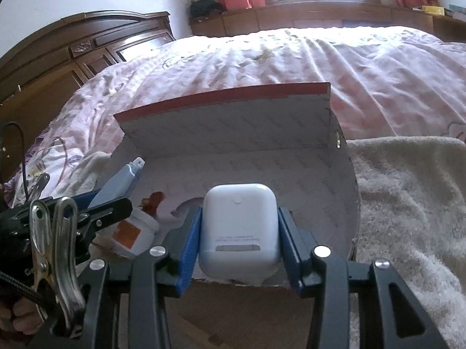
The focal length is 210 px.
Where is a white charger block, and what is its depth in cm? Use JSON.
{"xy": [239, 227], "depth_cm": 10.2}
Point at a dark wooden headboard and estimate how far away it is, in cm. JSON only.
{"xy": [105, 41], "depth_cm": 103.0}
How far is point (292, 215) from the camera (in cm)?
18.6
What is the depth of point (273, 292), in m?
0.143
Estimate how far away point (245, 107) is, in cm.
21.2
